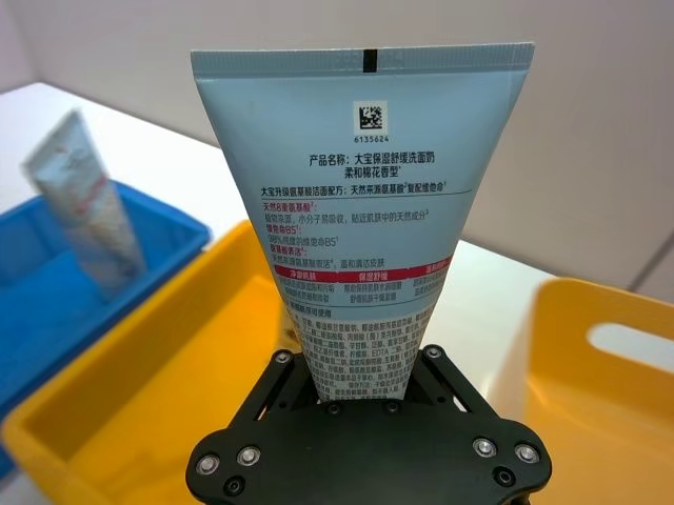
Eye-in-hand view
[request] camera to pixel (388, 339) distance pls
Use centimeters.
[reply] I'd say 11.3 centimeters.
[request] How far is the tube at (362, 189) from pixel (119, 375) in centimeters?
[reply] It comes to 29.8 centimeters.
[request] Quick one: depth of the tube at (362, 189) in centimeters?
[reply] I'd estimate 8.5 centimeters.
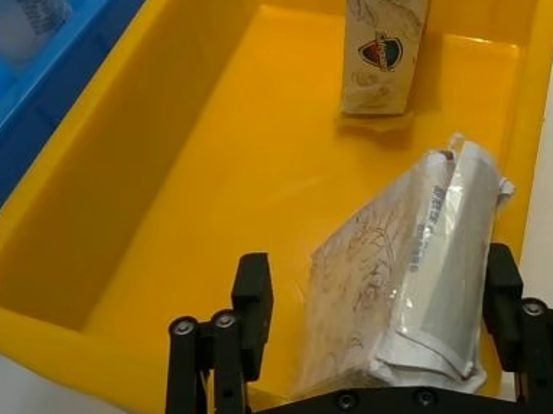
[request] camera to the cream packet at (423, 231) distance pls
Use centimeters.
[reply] I'd say 14.9 centimeters.
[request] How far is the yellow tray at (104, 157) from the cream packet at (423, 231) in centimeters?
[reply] It comes to 15.6 centimeters.
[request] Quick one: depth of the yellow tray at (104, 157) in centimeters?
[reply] I'd estimate 25.4 centimeters.
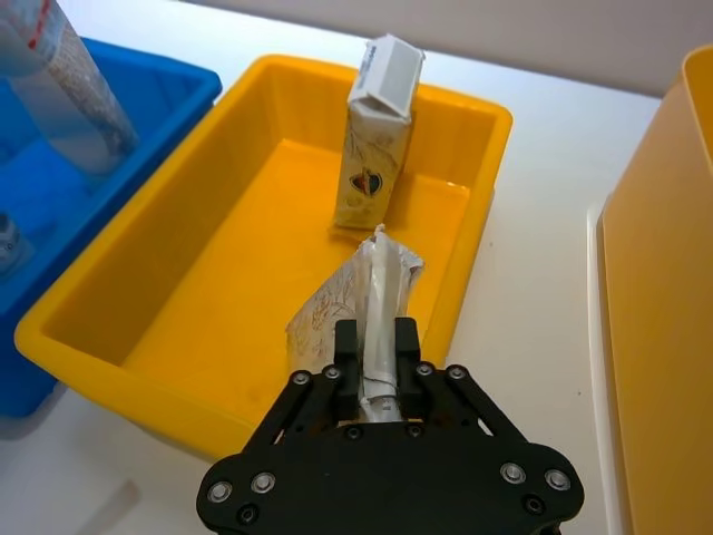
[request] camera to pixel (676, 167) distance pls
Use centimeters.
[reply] I'd say 20.8 centimeters.
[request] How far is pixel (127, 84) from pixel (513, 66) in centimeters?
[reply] It comes to 34.9 centimeters.
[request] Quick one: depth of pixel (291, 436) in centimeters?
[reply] I'd estimate 12.7 centimeters.
